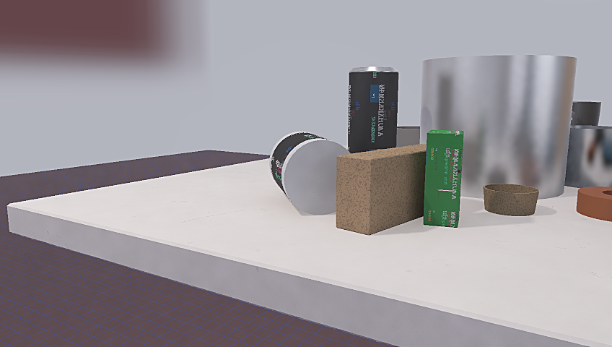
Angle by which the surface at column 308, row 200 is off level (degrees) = 90
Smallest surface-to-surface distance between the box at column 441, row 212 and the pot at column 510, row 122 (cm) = 10
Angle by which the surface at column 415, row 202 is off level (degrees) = 90
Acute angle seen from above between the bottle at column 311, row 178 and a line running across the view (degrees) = 78
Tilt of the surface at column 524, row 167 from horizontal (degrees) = 89
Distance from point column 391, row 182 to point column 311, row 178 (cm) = 8
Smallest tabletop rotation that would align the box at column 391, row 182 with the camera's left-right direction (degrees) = 47
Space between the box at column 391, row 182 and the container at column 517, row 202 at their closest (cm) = 3
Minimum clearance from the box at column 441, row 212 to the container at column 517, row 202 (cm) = 4
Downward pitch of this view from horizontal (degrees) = 9
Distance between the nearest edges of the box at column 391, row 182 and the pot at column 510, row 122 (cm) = 6
